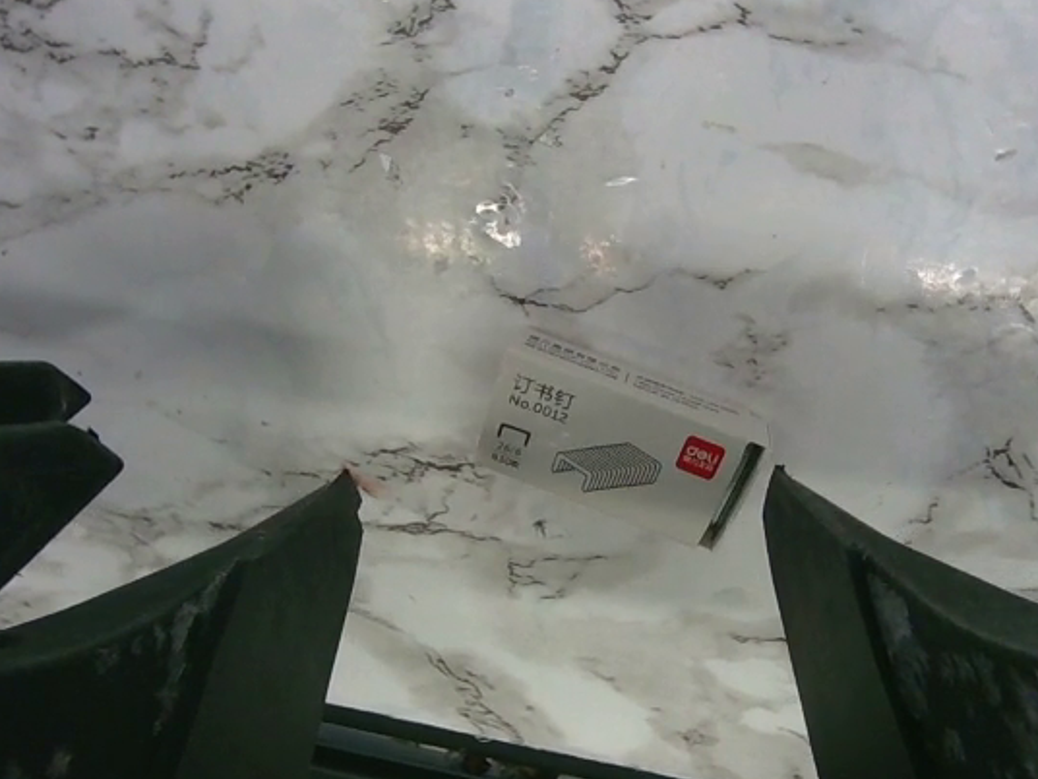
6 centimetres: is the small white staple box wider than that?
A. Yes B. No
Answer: B.
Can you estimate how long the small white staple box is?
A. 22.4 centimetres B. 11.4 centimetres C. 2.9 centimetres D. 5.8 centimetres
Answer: D.
